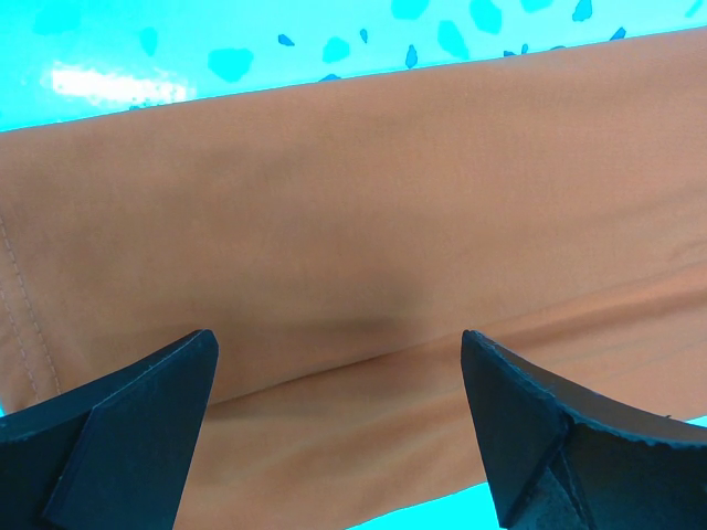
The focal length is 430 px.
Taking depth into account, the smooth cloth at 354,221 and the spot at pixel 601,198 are 4.6 in apart.
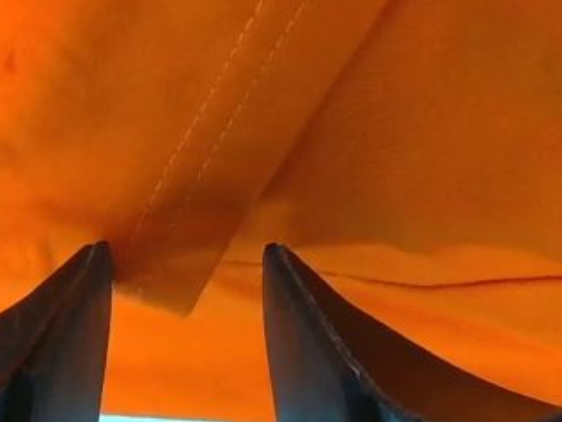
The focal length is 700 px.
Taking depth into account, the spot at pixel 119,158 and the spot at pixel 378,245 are 2.3 in apart.
